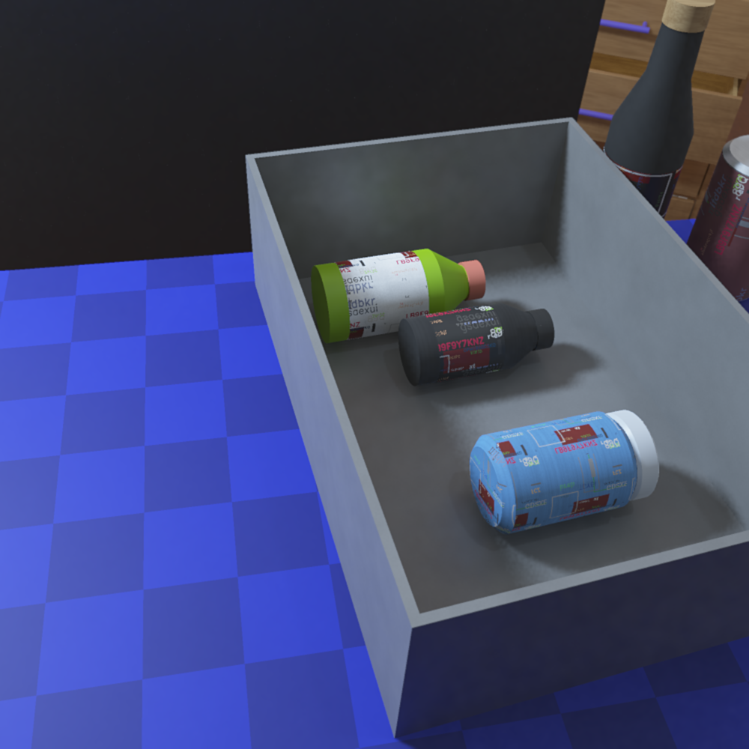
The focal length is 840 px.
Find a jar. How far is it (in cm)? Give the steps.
Position in the image: (562, 469)
Edge pixels: (472, 489), (656, 448)
Size in the image = sqrt((656 - 472)**2 + (489 - 448)**2) = 189 px
Physical size ~ 11.4 cm
Depth = focal length * physical size / size in the image = 840 * 11.4 / 189 = 50.7 cm
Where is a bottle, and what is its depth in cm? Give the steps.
Position in the image: (470, 341)
Edge pixels: (399, 354), (554, 326)
Size in the image = sqrt((554 - 399)**2 + (354 - 326)**2) = 158 px
Physical size ~ 11.4 cm
Depth = focal length * physical size / size in the image = 840 * 11.4 / 158 = 60.6 cm
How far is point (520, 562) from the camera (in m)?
0.510
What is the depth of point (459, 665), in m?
0.393
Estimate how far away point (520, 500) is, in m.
0.484
